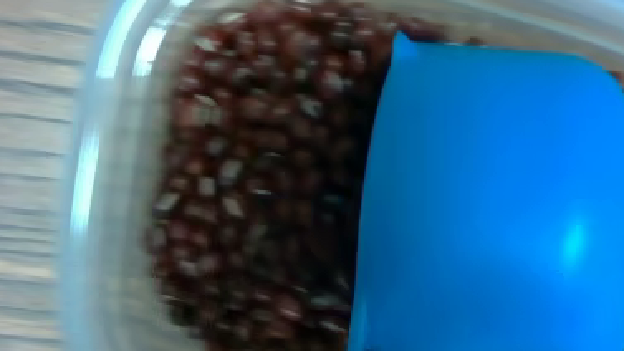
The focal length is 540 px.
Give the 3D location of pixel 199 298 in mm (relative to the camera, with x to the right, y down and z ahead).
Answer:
(-27, 30, 133)

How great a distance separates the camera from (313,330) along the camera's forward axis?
134 mm

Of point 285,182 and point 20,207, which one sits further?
point 20,207

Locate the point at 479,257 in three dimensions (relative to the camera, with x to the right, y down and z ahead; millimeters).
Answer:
(32, 16, 100)

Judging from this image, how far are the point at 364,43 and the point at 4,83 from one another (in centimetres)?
10.6

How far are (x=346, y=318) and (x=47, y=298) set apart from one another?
9.6 cm

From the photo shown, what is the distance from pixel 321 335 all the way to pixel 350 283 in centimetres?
1.5

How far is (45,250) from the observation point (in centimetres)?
16.9

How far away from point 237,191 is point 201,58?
32mm

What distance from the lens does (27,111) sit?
0.17 metres

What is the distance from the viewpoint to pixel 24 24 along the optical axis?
0.535ft

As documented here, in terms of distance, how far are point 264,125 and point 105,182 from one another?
2.58 inches

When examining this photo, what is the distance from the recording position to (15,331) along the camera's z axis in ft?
0.55

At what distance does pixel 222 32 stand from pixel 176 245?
0.169 feet

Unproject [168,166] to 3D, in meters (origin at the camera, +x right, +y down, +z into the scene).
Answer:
(-0.033, -0.002, 0.128)

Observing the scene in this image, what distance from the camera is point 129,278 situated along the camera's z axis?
172 millimetres

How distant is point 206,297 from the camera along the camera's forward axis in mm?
133

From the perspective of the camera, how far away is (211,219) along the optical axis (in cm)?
12.9

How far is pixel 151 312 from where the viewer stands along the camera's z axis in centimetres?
17.4

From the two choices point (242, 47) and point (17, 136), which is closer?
point (242, 47)

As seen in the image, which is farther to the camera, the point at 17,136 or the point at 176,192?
the point at 17,136
